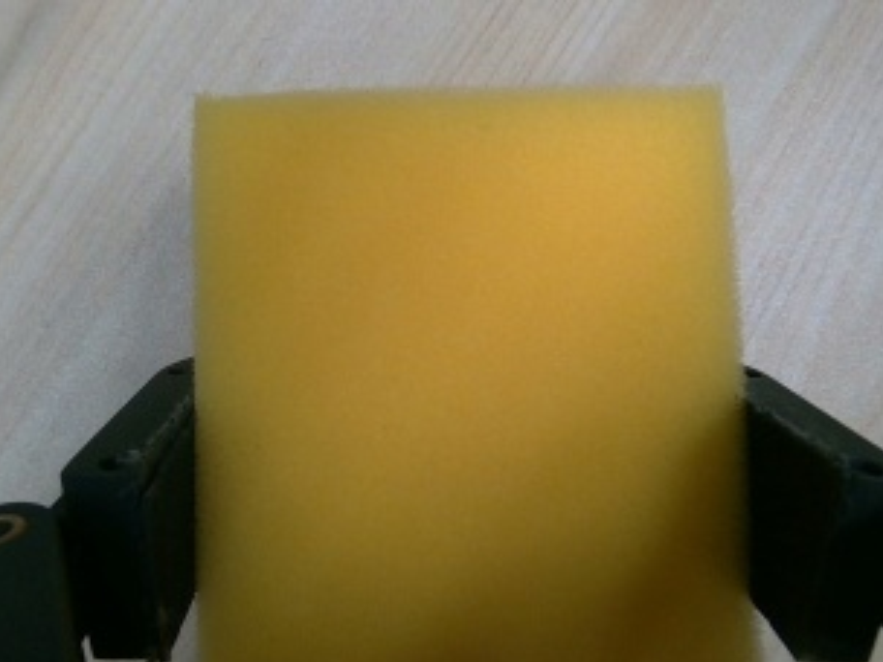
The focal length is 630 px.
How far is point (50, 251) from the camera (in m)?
0.111
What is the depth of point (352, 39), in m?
0.114
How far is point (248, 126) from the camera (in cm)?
7.5
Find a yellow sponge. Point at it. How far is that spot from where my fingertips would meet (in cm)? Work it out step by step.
Where the fingertips would meet: pixel (451, 390), depth ≈ 11.4 cm
Yellow sponge: pixel (466, 381), depth ≈ 7.2 cm
Forward = object depth - fingertip depth = 7.2 - 11.4 = -4.2 cm
Right of the fingertips ≈ -0.2 cm
Down from the fingertips ≈ -0.4 cm
Straight-line distance = √(forward² + right² + down²) = √((-4.2)² + (-0.2)² + (-0.4)²) = 4.2 cm
